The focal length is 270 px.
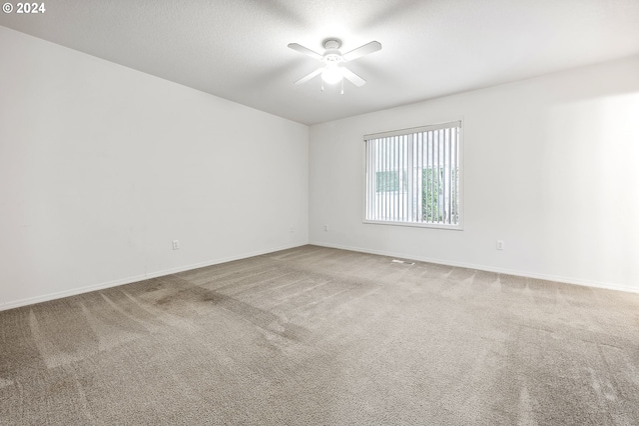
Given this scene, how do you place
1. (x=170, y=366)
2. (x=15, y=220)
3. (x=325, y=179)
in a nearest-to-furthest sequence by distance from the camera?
(x=170, y=366) → (x=15, y=220) → (x=325, y=179)

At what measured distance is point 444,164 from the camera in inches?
171

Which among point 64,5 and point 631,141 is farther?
point 631,141

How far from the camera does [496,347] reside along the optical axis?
6.43ft

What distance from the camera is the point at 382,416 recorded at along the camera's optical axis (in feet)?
4.40

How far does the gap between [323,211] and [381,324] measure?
3.77 m

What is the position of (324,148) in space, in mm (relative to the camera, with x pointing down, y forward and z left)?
(-1415, 5863, -121)

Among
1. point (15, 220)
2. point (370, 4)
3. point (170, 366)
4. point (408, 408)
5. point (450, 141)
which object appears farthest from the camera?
point (450, 141)

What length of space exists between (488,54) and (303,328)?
3.48 metres

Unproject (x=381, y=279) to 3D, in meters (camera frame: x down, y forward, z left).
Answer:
(0.89, 3.57, -0.83)

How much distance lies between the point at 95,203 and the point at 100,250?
0.56 m

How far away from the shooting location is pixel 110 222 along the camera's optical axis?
3264 mm

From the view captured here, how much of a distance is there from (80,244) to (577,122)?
6.13 meters

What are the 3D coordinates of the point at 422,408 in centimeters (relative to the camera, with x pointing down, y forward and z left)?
(102, 139, -54)

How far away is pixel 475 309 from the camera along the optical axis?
262 cm

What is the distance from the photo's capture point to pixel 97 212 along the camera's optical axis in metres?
3.16

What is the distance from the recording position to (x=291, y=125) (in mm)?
5715

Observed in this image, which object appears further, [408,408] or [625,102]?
[625,102]

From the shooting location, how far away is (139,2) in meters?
2.22

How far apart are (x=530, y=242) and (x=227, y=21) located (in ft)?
14.6

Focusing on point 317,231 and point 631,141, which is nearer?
point 631,141

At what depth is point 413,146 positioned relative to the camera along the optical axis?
4.68m

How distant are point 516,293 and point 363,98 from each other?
3.45 m
